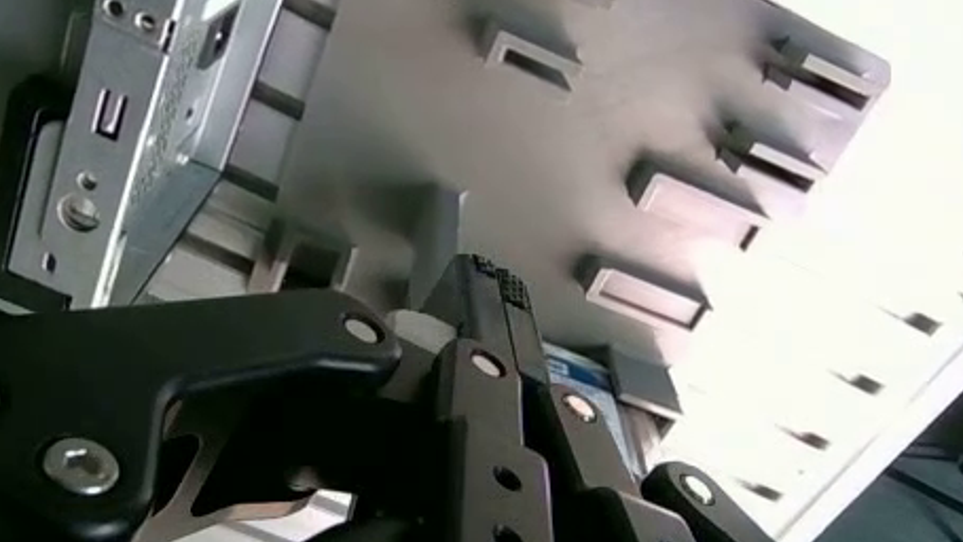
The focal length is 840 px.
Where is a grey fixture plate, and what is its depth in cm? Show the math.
Position in the image: (411, 119)
Endpoints: (331, 30), (744, 240)
Span in pixels = √((744 - 331)² + (240 - 30)²) = 463 px
True span ≈ 19.6 cm
Depth = focal length × true span / span in pixels = 840 × 19.6 / 463 = 35.6 cm
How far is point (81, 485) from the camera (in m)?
0.073
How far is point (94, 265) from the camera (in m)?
0.206
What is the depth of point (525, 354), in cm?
13.7
